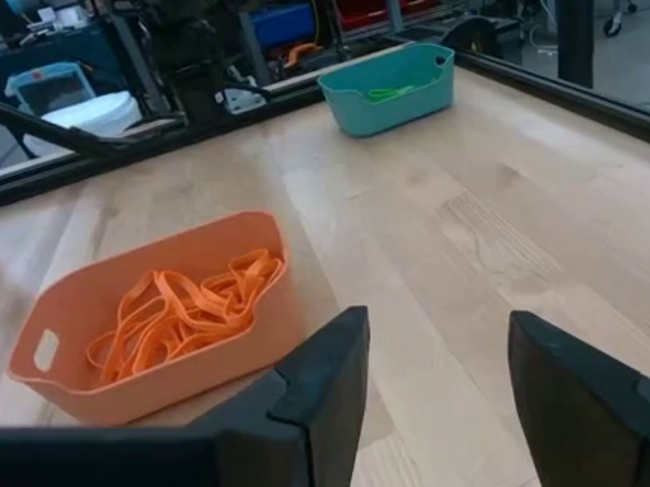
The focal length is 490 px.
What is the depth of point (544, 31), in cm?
360.5
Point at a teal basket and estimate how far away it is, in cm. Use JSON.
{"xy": [386, 97], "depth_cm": 54.8}
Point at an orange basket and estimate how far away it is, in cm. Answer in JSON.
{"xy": [73, 313], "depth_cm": 32.1}
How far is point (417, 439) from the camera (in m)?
0.235
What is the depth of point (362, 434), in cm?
24.4
